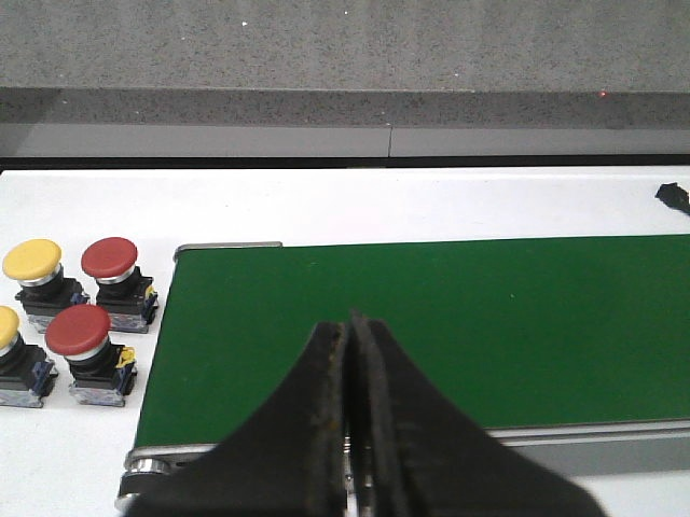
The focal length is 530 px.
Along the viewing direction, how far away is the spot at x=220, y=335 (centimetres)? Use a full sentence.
Along the camera's viewing axis, the spot at x=220, y=335 is 34.0 centimeters out.
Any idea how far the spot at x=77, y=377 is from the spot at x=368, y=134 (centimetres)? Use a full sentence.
The distance separating the spot at x=77, y=377 and the spot at x=368, y=134 is roughly 35.1 centimeters.
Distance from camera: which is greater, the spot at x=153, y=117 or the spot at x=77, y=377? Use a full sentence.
Measured from the camera, the farther of the spot at x=153, y=117 and the spot at x=77, y=377 is the spot at x=153, y=117.
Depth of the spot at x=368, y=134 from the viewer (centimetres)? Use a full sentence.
The z-distance from the camera to the spot at x=368, y=134 is 55.7 centimeters.
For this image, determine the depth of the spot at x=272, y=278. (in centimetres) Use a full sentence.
The distance from the camera to the spot at x=272, y=278 is 37.6 centimeters.
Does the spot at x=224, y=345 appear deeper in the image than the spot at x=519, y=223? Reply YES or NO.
NO
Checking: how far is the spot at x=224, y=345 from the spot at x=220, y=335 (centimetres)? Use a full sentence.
The spot at x=224, y=345 and the spot at x=220, y=335 are 0.8 centimeters apart.
